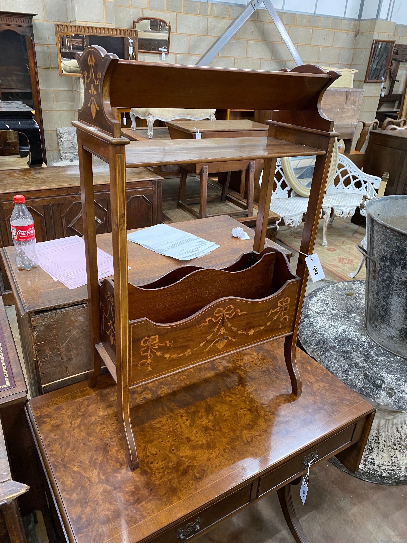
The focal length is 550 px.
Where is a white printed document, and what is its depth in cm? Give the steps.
Pixel: (172, 242)
Endpoints: (128, 234), (217, 248)
Size in the image = √((217 − 128)² + (248 − 234)²) = 90 px
Actual size ≈ 27.5 cm
Depth = focal length × actual size ÷ size in the image = 550 × 27.5 ÷ 90 = 168.1 cm
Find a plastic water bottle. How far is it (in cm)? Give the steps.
Pixel: (23, 234)
Endpoints: (18, 194), (28, 269)
Size in the image = √((28 − 18)² + (269 − 194)²) = 76 px
Actual size ≈ 20.8 cm
Depth = focal length × actual size ÷ size in the image = 550 × 20.8 ÷ 76 = 150.5 cm
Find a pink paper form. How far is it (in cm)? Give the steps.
Pixel: (70, 260)
Endpoints: (36, 252), (128, 268)
Size in the image = √((128 − 36)² + (268 − 252)²) = 93 px
Actual size ≈ 26.1 cm
Depth = focal length × actual size ÷ size in the image = 550 × 26.1 ÷ 93 = 154.4 cm
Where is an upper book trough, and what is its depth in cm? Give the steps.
Pixel: (199, 89)
Endpoints: (84, 85), (323, 93)
Size in the image = √((323 − 84)² + (93 − 85)²) = 239 px
Actual size ≈ 47.5 cm
Depth = focal length × actual size ÷ size in the image = 550 × 47.5 ÷ 239 = 109.3 cm
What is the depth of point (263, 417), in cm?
133.8
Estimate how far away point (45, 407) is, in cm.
132.1
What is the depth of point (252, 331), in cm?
130.9
